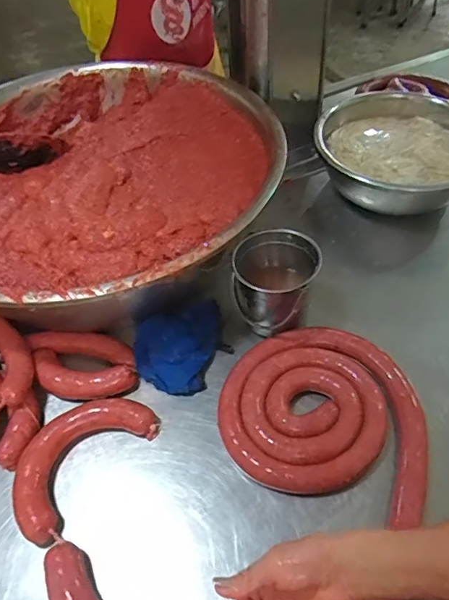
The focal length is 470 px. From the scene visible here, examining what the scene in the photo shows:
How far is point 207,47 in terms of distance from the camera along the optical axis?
3.605ft

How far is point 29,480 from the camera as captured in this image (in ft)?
2.020

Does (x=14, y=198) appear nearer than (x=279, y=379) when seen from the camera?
No

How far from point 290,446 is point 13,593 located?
1.218 ft

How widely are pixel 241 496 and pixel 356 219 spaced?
1.887 ft

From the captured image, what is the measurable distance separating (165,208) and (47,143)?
9.93 inches

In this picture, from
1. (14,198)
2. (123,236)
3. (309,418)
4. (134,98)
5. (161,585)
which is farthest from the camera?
(134,98)

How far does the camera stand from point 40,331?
778mm

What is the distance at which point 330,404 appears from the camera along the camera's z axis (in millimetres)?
649

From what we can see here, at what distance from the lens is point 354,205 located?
936 mm

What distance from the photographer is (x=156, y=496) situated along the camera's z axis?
2.052ft

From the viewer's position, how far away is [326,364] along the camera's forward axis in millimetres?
693

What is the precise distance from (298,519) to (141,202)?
0.531 m

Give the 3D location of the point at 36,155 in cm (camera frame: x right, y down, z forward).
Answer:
(-32.9, -25.2, 87.1)

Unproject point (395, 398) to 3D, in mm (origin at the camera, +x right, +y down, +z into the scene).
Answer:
(246, 141, 657)

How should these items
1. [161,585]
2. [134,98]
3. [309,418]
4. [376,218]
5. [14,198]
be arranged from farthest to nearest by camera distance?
[134,98] > [376,218] > [14,198] > [309,418] > [161,585]

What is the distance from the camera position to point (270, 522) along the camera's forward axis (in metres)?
0.582

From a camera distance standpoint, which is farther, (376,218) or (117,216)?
(376,218)

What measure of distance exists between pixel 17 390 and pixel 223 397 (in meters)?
0.290

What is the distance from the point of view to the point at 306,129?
3.252 ft

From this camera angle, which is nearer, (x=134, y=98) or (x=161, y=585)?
(x=161, y=585)

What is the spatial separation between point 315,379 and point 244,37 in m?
0.683

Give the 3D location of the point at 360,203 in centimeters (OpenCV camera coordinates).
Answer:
(27.1, -19.2, 92.9)
